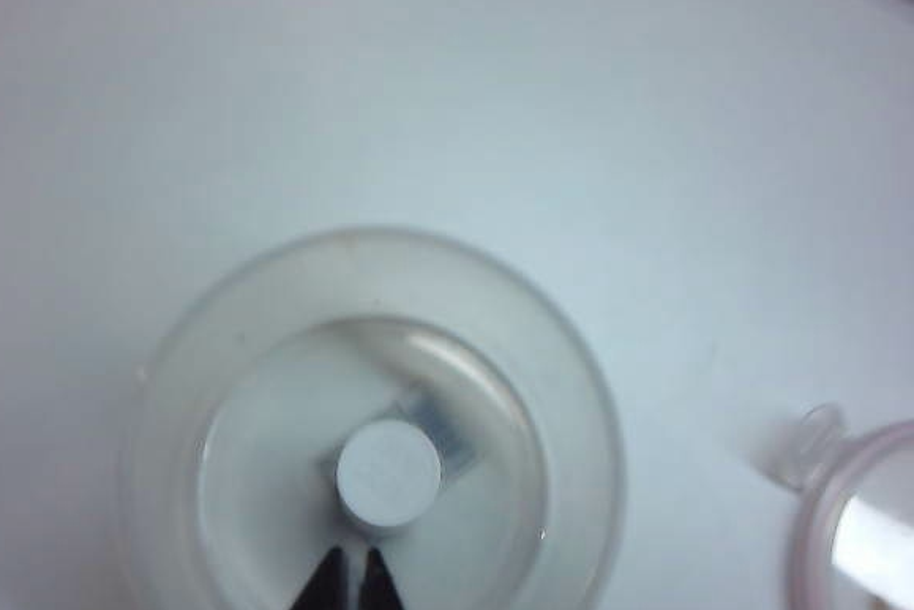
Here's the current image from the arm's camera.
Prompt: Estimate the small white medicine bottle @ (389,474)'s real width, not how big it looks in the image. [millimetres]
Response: 34 mm

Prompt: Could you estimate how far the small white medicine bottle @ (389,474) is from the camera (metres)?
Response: 0.220 m

